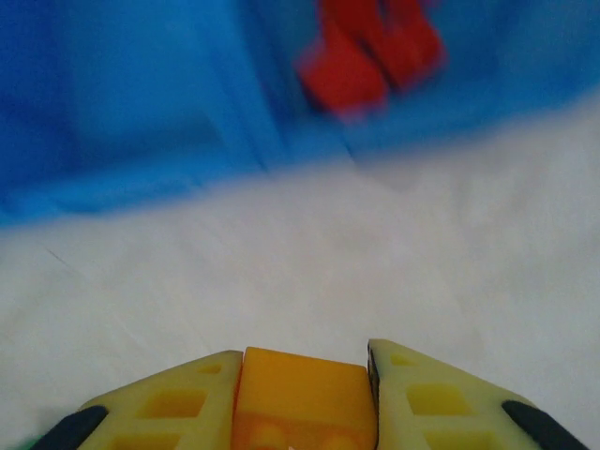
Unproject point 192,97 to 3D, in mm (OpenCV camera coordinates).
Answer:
(-68, -85, 241)

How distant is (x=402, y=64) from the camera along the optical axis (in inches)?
8.03

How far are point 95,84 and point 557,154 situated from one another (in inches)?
11.72

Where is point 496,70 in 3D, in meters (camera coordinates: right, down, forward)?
(0.116, -0.090, 0.211)

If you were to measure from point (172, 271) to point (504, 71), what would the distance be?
233 mm

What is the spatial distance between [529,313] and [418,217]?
0.267 ft

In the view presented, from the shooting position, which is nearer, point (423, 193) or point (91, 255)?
point (423, 193)

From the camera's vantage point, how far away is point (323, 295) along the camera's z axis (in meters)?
0.225

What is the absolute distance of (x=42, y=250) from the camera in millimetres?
257

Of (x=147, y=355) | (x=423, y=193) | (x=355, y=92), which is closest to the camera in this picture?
(x=355, y=92)

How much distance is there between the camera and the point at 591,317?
202 millimetres

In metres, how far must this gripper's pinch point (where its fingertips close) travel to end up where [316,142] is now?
0.109

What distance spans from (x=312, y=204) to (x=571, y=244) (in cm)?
14.9

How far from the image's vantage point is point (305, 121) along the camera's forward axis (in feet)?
0.724

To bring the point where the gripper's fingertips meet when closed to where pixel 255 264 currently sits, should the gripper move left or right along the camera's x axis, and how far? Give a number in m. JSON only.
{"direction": "left", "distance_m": 0.027}

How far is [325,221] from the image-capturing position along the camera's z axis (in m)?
0.227

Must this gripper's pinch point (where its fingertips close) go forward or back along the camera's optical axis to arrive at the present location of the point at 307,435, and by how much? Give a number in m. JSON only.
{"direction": "back", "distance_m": 0.030}

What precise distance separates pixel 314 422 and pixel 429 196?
18.1cm

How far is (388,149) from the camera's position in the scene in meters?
0.224

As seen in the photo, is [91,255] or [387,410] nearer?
[387,410]

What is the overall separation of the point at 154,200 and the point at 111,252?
4.9cm

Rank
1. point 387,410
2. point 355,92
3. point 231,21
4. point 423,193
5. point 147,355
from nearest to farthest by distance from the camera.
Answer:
1. point 387,410
2. point 231,21
3. point 355,92
4. point 423,193
5. point 147,355

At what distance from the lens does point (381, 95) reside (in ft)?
0.636

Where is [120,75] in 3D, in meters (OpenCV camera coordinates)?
(-0.120, -0.103, 0.251)

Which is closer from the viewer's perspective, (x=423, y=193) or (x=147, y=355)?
(x=423, y=193)

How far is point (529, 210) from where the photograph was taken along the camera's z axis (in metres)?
0.210

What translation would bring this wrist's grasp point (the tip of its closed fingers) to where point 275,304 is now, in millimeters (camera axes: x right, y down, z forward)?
(-14, 13, 137)
